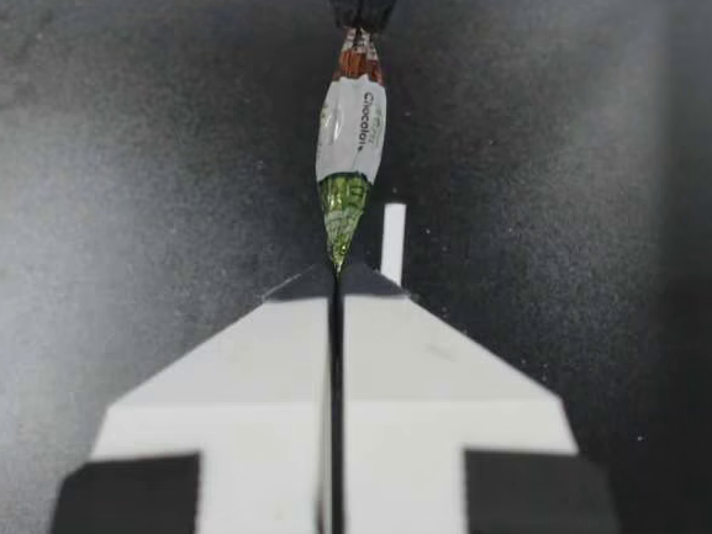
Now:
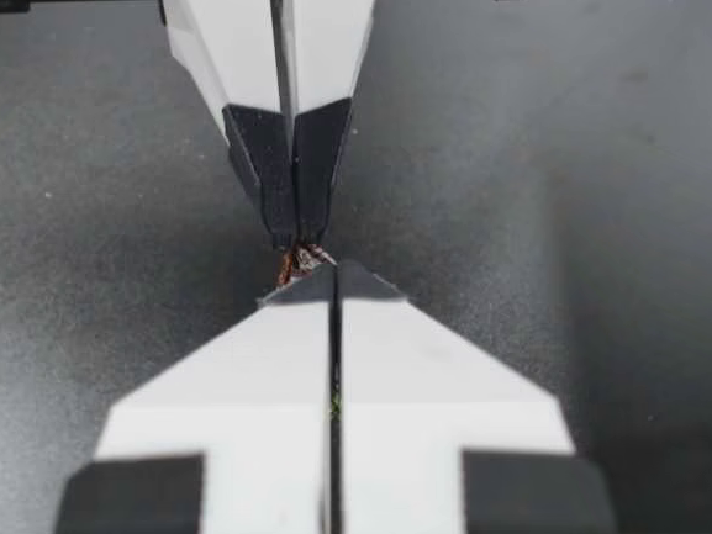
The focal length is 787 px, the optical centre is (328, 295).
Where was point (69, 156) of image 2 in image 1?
out of view
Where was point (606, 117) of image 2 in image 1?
out of view
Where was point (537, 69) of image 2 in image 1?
out of view
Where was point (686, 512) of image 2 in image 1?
out of view
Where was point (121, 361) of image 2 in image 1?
[235, 158]
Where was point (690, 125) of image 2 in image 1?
out of view
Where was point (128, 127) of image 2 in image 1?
out of view
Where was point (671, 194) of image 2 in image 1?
out of view
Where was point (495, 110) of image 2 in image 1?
out of view
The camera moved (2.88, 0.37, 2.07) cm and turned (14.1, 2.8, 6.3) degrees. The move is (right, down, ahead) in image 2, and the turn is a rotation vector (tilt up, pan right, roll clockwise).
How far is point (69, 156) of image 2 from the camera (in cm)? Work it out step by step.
In image 1: out of view, so can't triangulate
Estimated depth ~ 41.2 cm
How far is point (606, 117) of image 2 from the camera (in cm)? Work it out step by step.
In image 1: out of view, so can't triangulate
Estimated depth ~ 42.9 cm
